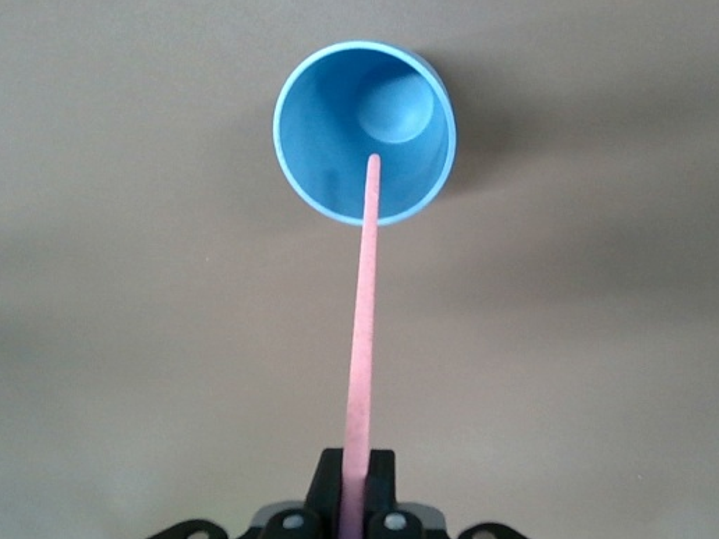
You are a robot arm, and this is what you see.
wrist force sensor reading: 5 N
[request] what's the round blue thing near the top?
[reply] it's a blue cup, seen from above with its open end facing up.
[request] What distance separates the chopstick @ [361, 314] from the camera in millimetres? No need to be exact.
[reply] 191
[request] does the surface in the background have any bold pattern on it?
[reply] no, it's a plain grayish-brown surface with just some soft shadows.
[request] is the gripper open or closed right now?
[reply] closed on a pink stick
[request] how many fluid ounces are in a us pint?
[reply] 16 fluid ounces
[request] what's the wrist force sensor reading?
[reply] 5 N
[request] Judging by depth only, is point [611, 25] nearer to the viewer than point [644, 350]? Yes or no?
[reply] Yes
